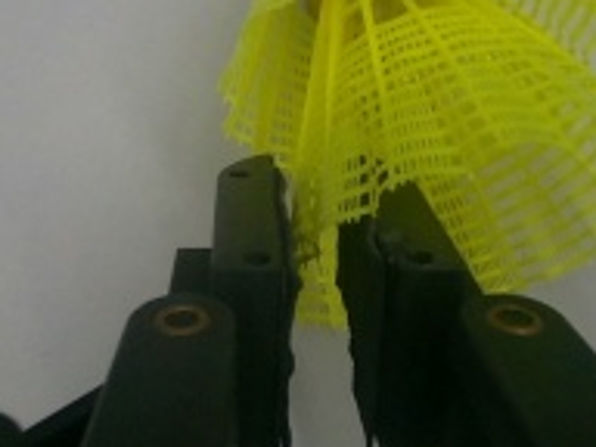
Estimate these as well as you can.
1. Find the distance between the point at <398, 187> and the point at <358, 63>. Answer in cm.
1.7
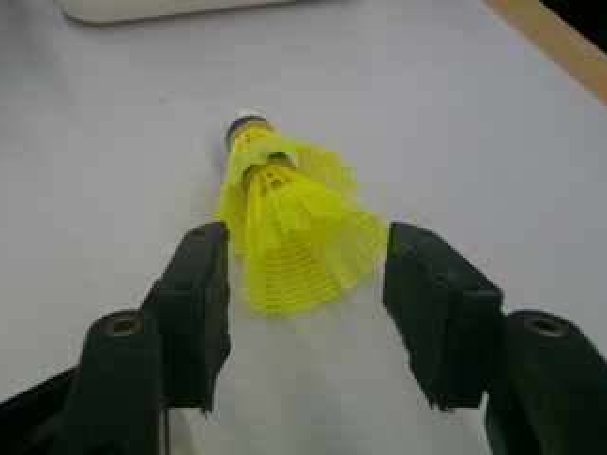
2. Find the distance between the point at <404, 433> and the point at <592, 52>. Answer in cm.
38.9
